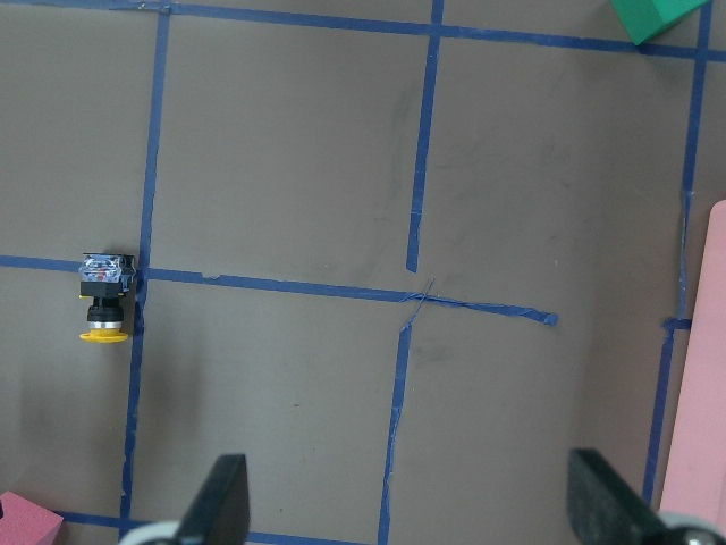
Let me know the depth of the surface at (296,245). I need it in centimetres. 47.3
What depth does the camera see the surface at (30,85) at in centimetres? 47.0
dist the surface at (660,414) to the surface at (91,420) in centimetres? 52.0
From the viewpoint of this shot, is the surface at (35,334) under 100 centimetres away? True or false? true
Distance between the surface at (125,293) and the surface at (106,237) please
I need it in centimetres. 5.7
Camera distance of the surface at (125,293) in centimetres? 46.4
